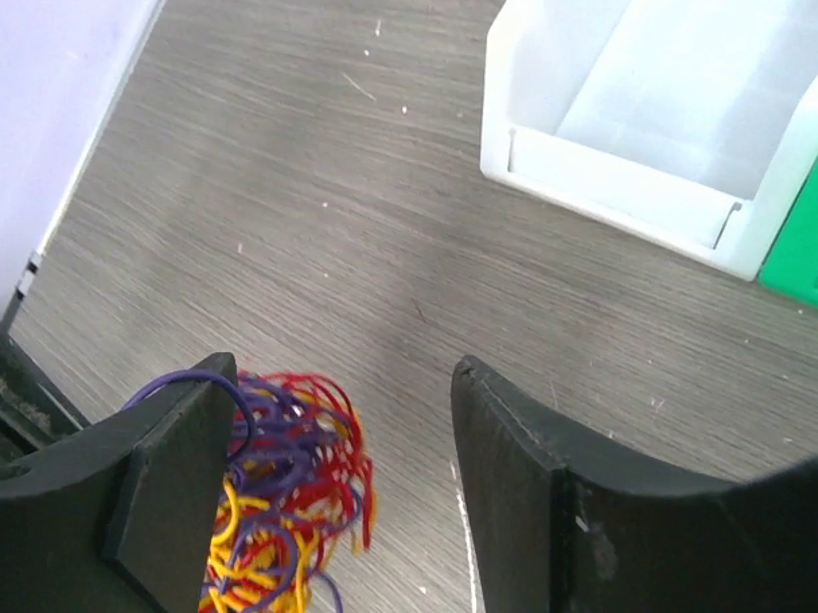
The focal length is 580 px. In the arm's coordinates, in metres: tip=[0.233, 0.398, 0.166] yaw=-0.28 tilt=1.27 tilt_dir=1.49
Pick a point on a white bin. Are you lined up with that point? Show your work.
White bin: at (674, 74)
Spot straight below the gripper: (516, 426)
Gap right in the image ≈ 0.091 m
Gap up in the image ≈ 0.152 m
Image right, in the arm's axes = (cos(yaw), sin(yaw)) = (cos(-0.28), sin(-0.28)) = (0.961, -0.276)
Image up, in the arm's axes = (-sin(yaw), cos(yaw)) = (0.276, 0.961)
Move = gap right * image right + gap up * image up = 0.091 * (0.961, -0.276) + 0.152 * (0.276, 0.961) = (0.129, 0.121) m
Target = tip + move = (0.233, 0.398) + (0.129, 0.121) = (0.362, 0.519) m
Distance to move = sqrt(0.129^2 + 0.121^2) = 0.177 m
Lined up (within 0.02 m)? 0.177 >= 0.02, so no
